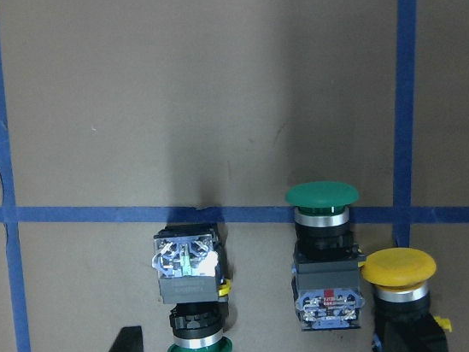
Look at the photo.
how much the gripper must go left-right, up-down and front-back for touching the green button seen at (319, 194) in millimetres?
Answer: 34 millimetres right, 50 millimetres up and 52 millimetres forward in the hand's frame.
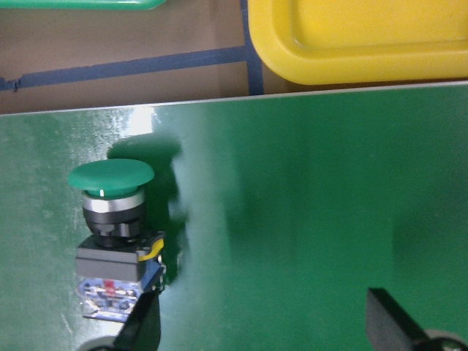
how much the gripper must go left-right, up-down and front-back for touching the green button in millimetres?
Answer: 69 millimetres left, 56 millimetres up and 6 millimetres forward in the hand's frame.
